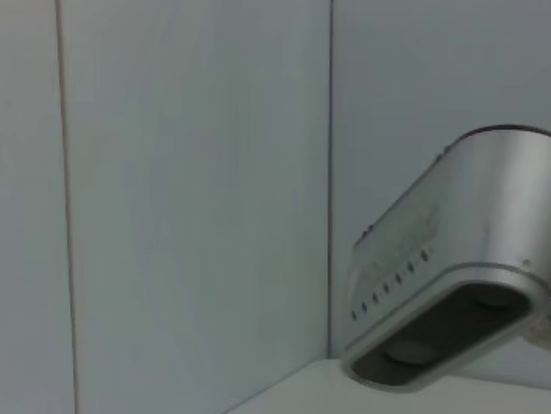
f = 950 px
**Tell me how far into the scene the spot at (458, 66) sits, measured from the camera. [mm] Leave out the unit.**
851

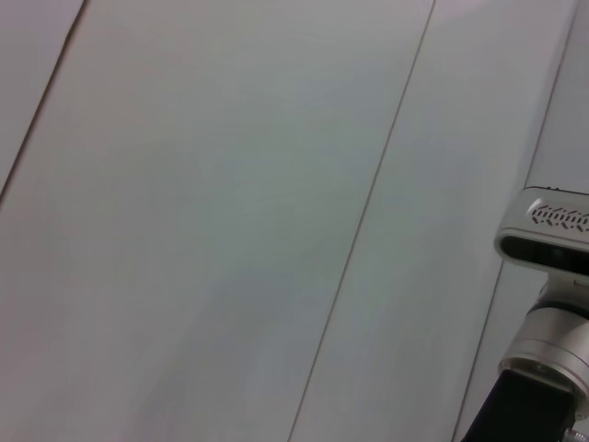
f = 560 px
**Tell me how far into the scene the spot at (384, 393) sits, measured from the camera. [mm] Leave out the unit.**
782

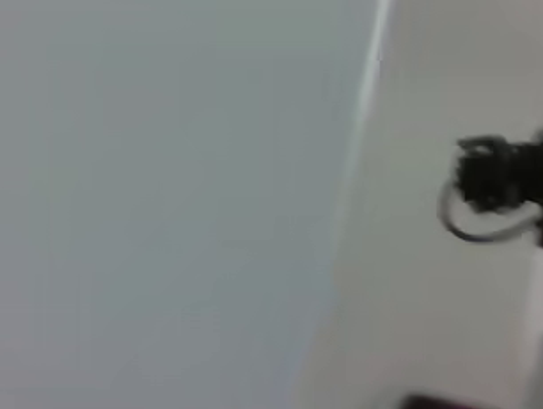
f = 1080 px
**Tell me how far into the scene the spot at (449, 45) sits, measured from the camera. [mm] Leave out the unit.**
1880

